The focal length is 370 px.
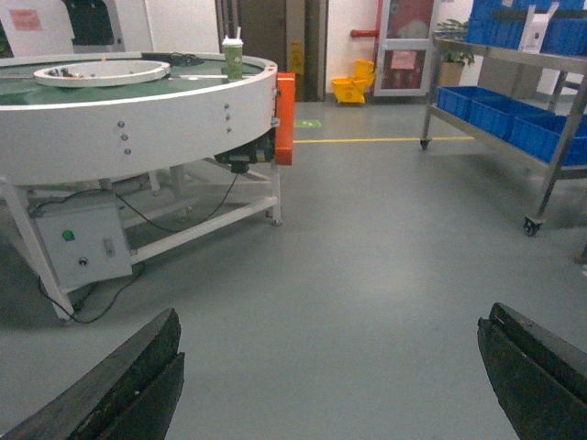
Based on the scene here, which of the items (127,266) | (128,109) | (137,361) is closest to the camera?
(137,361)

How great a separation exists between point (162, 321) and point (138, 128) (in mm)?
1261

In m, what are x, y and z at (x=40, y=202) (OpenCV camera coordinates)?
(-0.933, -0.099, 1.326)

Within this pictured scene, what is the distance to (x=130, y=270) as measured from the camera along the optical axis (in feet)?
4.897

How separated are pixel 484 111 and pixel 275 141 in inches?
60.39

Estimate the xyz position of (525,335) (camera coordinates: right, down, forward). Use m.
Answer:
(0.053, 0.025, 0.088)

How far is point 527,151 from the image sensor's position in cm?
210.0

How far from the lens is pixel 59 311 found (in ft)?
4.732

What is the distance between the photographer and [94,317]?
151.5 cm

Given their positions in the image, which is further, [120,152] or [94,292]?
[94,292]

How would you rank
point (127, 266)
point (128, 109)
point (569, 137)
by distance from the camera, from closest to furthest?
point (128, 109) → point (127, 266) → point (569, 137)

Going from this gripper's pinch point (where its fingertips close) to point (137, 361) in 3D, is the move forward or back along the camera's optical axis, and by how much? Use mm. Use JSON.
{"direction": "back", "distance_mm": 23}

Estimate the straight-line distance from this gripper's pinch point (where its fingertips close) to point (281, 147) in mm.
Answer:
1719

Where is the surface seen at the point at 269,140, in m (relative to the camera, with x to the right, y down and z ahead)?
(-0.156, -0.424, 1.772)

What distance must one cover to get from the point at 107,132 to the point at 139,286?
0.782m

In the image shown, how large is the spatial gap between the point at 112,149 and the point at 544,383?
1321mm

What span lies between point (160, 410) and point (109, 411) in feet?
0.127

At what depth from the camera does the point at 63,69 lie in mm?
1850

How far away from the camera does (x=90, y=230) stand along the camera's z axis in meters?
1.340

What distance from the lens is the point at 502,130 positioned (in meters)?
2.298

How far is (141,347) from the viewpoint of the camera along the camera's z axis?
0.264 ft

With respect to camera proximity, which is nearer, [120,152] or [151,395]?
[151,395]

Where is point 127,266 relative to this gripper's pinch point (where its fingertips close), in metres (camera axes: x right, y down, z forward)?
(-0.696, 0.123, 1.369)

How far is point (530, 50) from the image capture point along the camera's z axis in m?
2.125

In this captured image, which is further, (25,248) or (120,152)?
(25,248)

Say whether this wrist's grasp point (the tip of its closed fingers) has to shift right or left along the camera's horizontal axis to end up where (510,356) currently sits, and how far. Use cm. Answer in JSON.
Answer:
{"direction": "right", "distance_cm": 4.1}

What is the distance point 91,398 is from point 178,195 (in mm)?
2152
